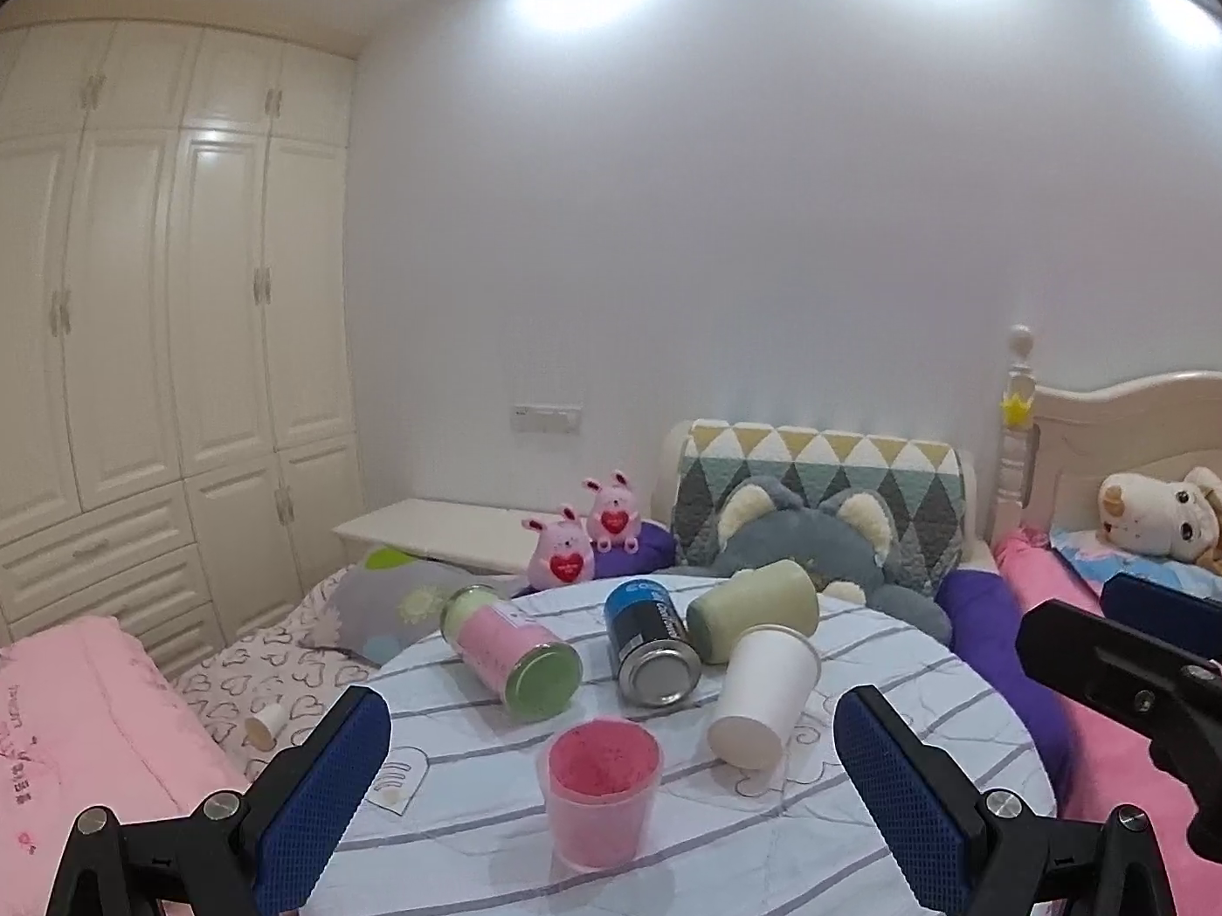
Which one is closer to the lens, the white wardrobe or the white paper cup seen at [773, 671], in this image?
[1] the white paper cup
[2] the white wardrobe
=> [1]
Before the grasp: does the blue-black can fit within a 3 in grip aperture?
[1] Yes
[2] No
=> [1]
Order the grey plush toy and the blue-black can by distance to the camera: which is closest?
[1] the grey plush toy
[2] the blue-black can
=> [2]
